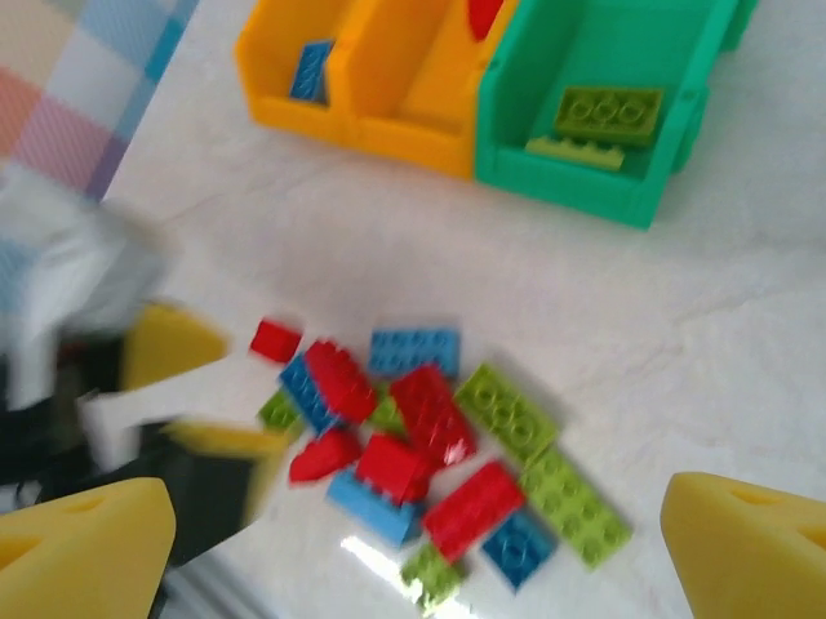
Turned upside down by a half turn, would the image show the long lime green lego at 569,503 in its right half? no
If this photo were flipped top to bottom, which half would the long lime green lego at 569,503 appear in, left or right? right
